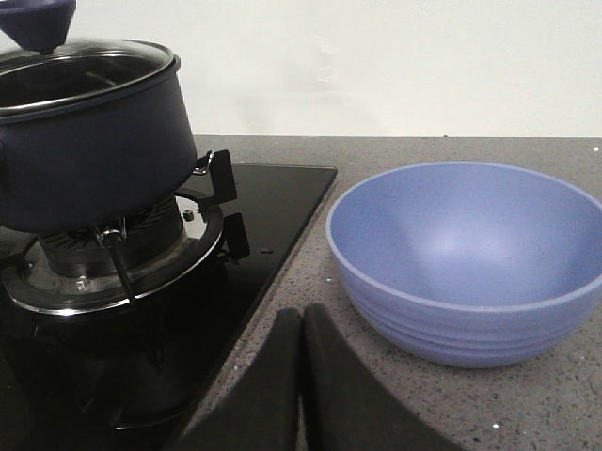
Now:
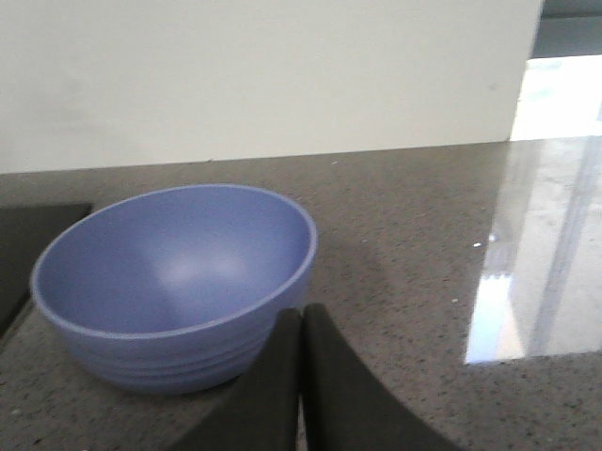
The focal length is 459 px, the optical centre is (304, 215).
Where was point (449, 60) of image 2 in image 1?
out of view
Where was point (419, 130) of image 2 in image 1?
out of view
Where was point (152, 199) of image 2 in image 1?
[419, 171]
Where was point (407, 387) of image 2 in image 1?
out of view
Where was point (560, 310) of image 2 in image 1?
out of view
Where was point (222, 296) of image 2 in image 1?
[478, 277]
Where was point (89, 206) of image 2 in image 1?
[335, 171]
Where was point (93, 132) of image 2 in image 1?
[337, 102]
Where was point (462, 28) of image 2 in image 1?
out of view
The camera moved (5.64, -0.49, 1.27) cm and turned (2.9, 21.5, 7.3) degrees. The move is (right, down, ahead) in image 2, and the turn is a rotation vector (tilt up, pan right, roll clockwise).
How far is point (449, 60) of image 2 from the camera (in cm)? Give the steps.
In image 1: out of view, so can't triangulate
Depth ~ 53.9 cm
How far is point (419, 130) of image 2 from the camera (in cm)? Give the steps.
In image 1: out of view, so can't triangulate
Depth ~ 57.7 cm
